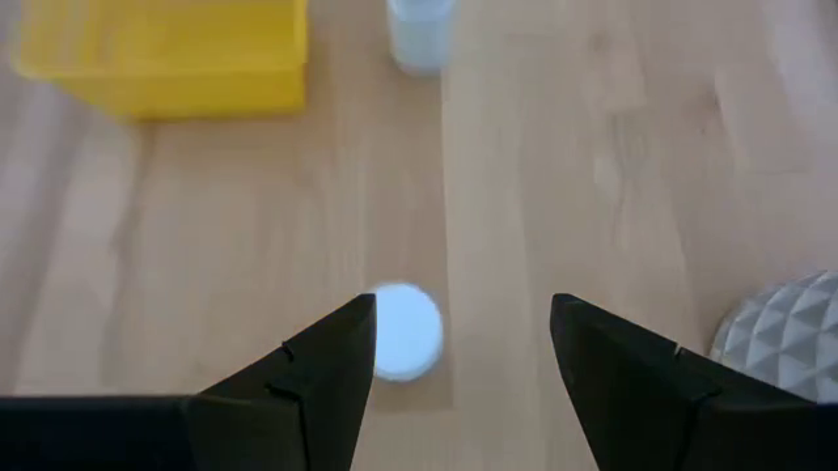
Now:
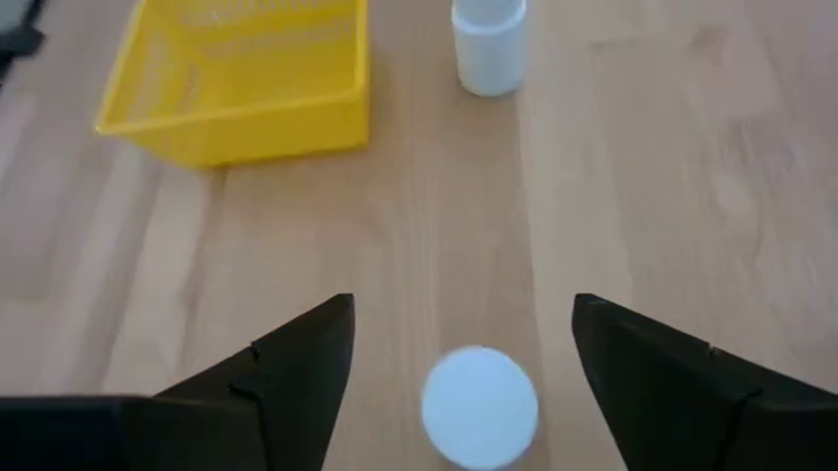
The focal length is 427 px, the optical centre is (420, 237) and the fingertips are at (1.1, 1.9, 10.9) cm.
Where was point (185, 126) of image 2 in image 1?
[116, 79]
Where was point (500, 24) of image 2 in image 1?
[431, 12]
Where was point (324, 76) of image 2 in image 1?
[259, 39]
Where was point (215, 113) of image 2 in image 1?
[148, 69]
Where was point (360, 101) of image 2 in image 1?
[298, 72]
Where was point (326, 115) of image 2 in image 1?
[264, 81]
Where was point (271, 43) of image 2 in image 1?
out of view
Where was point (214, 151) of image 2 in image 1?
[146, 105]
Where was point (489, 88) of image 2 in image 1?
[418, 69]
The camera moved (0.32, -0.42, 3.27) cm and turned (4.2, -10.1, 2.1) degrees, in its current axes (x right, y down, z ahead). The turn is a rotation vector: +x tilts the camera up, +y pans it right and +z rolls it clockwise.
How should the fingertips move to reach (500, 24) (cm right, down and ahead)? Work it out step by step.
In image 1: (431, 12)
Lens distortion: small
Without the rotation = (431, 12) rotated by (-4.2, 10.1, -2.1) degrees = (498, 45)
Shift in y = 45 - 24 = 21 px
Pixels from centre = 45 - 237 = -192 px
Depth = (focal length * move down - pixels from centre * move ahead) / shift = (427 * (-0.42) - (-192) * 3.27) / 21 = (-179.34 - (-627.84)) / 21 = 448.5 / 21 = 21.4 cm
Right of the camera = (x - centre x) * depth / focal length = (500 - 420) * 21.4 / 427 = 4.0 cm
Down from the camera = (y - centre y) * depth / focal length = (24 - 237) * 21.4 / 427 = -10.7 cm
From the fingertips = (right, down, depth) - fingertips = (4.0, -10.7, 21.4) - (1.1, 1.9, 10.9) = (2.9, -12.6, 10.5) cm
If I closed now, would that point be between the fingertips? no
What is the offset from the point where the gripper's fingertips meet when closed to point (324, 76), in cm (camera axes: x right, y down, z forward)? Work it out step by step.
In image 1: (259, 39)
Lens distortion: small
Without the rotation = (259, 39) rotated by (-4.2, 10.1, -2.1) degrees = (338, 89)
Shift in x = 338 - 324 = 14 px
Pixels from centre = 338 - 420 = -82 px
Depth = (focal length * move right - pixels from centre * move ahead) / shift = (427 * 0.32 - (-82) * 3.27) / 14 = (136.64 - (-268.14)) / 14 = 404.78 / 14 = 28.9 cm
Right of the camera = (x - centre x) * depth / focal length = (324 - 420) * 28.9 / 427 = -6.5 cm
Down from the camera = (y - centre y) * depth / focal length = (76 - 237) * 28.9 / 427 = -10.9 cm
From the fingertips = (right, down, depth) - fingertips = (-6.5, -10.9, 28.9) - (1.1, 1.9, 10.9) = (-7.6, -12.8, 18.0) cm
If I closed now, would that point be between the fingertips? no
